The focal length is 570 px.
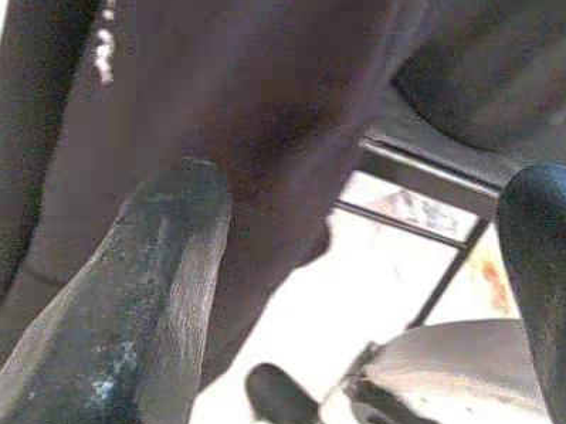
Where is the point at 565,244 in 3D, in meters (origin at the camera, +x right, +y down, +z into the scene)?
(0.040, 0.005, 0.078)

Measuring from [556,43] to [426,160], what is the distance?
0.17 metres

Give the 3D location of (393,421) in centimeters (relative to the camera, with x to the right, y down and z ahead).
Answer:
(10.3, 19.4, 52.9)

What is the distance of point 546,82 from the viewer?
525 mm

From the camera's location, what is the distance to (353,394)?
22.01 inches

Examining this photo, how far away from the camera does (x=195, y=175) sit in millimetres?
92

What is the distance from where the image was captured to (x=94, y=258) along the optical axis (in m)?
0.07

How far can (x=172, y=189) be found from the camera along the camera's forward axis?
83mm

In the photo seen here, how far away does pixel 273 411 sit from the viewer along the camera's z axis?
0.77 metres

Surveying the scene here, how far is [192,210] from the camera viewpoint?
0.259ft

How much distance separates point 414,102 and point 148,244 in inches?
22.06

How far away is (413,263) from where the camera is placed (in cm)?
100.7

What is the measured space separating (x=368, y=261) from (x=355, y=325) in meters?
0.12

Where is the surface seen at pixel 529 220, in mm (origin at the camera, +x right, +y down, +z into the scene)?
(40, 1, 90)

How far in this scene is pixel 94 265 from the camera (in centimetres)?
6.9

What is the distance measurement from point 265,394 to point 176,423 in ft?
2.42
